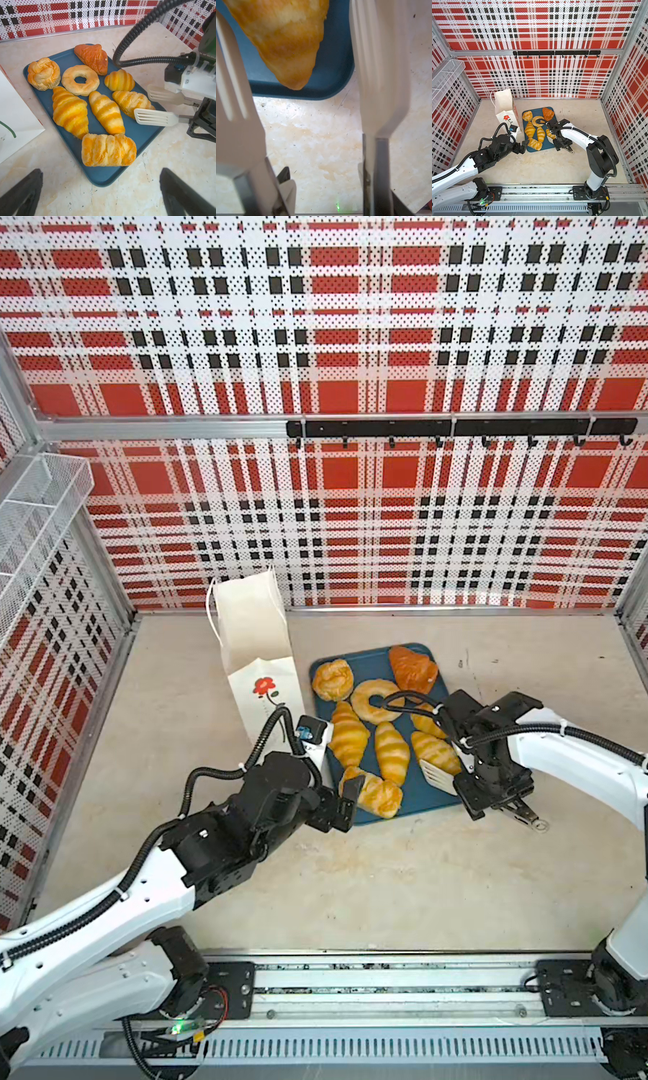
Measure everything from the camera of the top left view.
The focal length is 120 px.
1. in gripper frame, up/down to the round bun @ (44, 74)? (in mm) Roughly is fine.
up: 19 mm
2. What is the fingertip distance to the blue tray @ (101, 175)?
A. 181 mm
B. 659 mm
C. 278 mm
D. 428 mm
A.
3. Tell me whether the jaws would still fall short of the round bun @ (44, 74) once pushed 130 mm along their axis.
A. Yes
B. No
A.
